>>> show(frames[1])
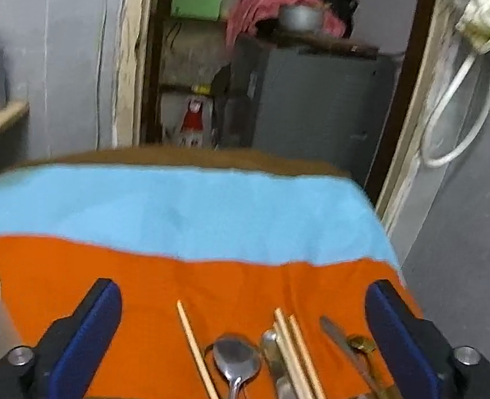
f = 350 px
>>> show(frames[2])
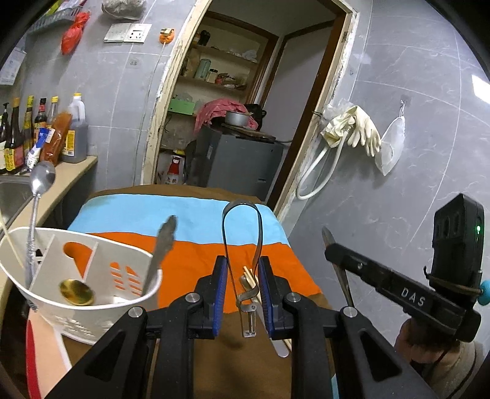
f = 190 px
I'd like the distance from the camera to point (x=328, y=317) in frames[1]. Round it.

Point (x=328, y=317) in frames[1] sits about 30 centimetres away.

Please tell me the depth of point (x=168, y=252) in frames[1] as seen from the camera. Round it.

Close to 34 centimetres.

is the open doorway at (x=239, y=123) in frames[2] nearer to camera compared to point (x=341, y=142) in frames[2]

No.

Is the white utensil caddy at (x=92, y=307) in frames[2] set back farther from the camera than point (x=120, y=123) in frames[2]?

No.

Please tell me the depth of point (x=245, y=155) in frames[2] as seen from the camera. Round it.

118 centimetres.

